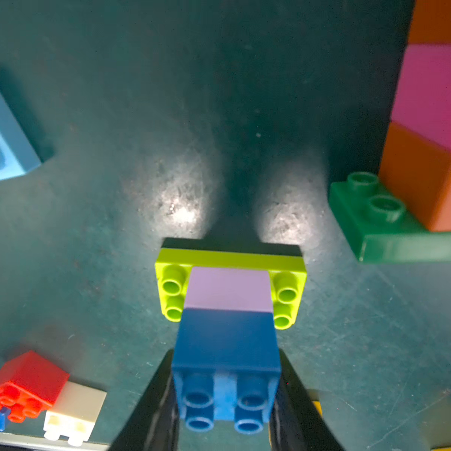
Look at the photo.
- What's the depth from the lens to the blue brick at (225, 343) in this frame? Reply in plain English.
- The camera sees the blue brick at (225, 343) at a depth of 74 mm.
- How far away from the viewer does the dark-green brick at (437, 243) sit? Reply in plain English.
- The camera sees the dark-green brick at (437, 243) at a depth of 65 mm.
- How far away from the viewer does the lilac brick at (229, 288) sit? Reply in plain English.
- The camera's distance to the lilac brick at (229, 288) comes out to 91 mm.
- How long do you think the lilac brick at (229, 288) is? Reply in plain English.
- The physical length of the lilac brick at (229, 288) comes to roughly 30 mm.
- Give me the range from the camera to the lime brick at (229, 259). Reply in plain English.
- The camera is separated from the lime brick at (229, 259) by 106 mm.
